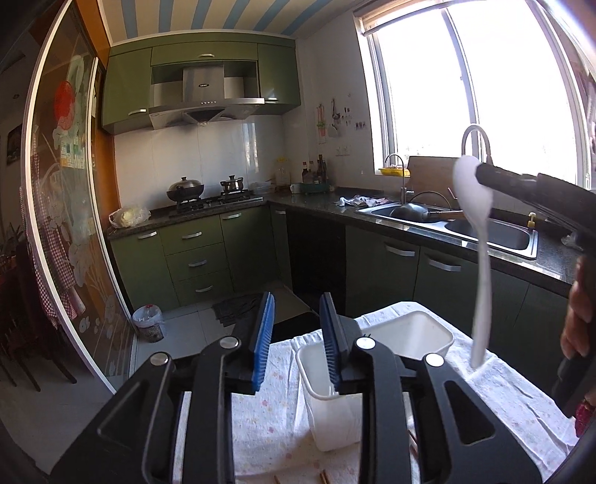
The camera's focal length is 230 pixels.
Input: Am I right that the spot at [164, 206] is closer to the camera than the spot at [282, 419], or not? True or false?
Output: False.
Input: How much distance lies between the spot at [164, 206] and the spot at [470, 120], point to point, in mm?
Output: 2444
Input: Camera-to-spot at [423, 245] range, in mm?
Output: 684
